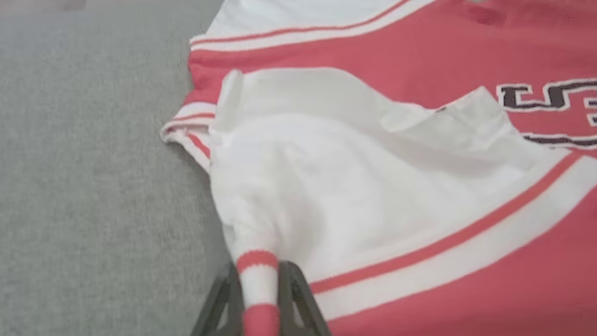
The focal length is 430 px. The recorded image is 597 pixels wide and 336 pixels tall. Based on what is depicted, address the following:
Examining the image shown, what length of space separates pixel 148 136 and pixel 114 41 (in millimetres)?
112

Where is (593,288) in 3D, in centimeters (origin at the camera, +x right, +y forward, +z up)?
(8.6, 12.5, -3.5)

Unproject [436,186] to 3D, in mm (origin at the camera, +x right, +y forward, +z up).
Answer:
(50, 160, -7)

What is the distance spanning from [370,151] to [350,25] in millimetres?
125

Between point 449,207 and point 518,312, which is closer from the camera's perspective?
point 518,312

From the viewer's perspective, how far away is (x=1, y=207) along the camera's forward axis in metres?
0.16

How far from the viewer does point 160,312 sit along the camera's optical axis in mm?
129

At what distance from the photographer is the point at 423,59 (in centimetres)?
24.0

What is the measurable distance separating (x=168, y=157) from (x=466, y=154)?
0.12m

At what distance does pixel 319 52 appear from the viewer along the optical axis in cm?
24.4

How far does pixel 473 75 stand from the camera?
23.2 centimetres

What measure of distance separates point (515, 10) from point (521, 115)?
0.11 meters

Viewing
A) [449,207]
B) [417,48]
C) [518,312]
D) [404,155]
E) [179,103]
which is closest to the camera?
[518,312]

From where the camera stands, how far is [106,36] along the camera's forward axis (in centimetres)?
27.9

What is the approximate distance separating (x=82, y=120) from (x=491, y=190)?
0.18 metres

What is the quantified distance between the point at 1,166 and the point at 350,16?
20.9 centimetres

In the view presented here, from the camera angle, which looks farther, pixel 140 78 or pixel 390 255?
pixel 140 78

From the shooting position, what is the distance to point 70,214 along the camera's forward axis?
0.514ft

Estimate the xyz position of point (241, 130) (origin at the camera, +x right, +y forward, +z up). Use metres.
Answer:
(-0.023, 0.171, 0.014)

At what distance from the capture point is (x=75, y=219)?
15.5 cm

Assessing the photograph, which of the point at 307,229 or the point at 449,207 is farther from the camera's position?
the point at 449,207

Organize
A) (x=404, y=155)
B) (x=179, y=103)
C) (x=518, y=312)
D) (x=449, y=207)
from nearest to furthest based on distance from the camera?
(x=518, y=312)
(x=449, y=207)
(x=404, y=155)
(x=179, y=103)

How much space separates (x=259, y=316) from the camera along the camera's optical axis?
0.267 ft
